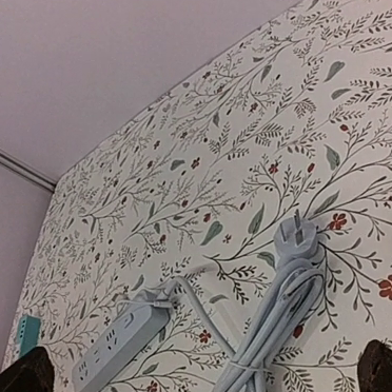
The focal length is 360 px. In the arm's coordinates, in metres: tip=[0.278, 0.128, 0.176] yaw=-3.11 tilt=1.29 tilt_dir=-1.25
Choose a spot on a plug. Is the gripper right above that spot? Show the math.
Plug: at (296, 234)
Where the gripper would land: (391, 389)
Gap right in the image ≈ -0.038 m
Gap up in the image ≈ 0.134 m
Image right, in the arm's axes = (cos(yaw), sin(yaw)) = (cos(-3.11), sin(-3.11)) = (-1.000, -0.032)
Image up, in the arm's axes = (-sin(yaw), cos(yaw)) = (0.032, -1.000)
Move = gap right × image right + gap up × image up = -0.038 × (-1.000, -0.032) + 0.134 × (0.032, -1.000) = (0.042, -0.133) m
Goal = tip + move = (0.278, 0.128) + (0.042, -0.133) = (0.320, -0.005) m
Distance to move = √(0.042² + (-0.133)²) = 0.139 m
Lined up (within 0.02 m)? 0.139 ≥ 0.02, so no
